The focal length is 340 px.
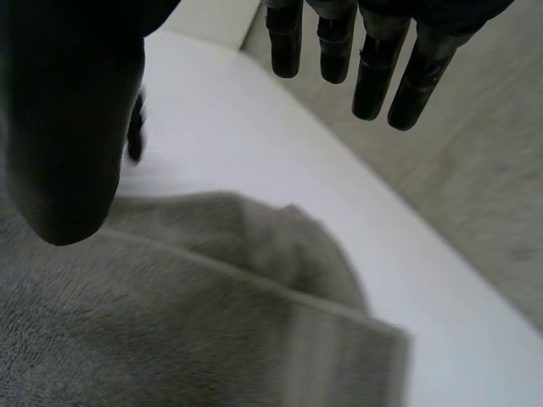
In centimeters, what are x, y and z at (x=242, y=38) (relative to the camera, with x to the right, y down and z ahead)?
(-6.9, -42.7, 87.7)

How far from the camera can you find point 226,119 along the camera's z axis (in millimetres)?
534

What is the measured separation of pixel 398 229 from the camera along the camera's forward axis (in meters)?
0.542

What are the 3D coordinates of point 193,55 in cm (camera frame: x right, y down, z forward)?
(-15.5, -30.2, 69.1)

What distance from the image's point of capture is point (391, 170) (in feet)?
2.154

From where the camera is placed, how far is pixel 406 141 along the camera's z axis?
63.0 cm

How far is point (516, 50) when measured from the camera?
504mm

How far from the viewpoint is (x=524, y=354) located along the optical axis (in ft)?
1.490

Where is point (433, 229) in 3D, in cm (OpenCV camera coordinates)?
(30.4, 5.3, 61.1)

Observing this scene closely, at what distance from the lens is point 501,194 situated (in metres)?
0.535

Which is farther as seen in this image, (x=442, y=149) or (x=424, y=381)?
(x=442, y=149)

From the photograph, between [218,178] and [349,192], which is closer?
[218,178]

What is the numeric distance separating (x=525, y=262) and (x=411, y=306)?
0.253 meters

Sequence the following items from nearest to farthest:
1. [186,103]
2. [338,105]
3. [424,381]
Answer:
1. [424,381]
2. [186,103]
3. [338,105]

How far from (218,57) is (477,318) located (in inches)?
27.81

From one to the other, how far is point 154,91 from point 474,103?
0.510 meters

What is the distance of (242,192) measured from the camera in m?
0.406

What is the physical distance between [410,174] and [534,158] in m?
0.189

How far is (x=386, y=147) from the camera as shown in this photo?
659 millimetres

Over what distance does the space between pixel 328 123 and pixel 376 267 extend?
404 millimetres

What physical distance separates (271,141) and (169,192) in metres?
0.245

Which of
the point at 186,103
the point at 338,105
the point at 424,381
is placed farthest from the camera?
the point at 338,105
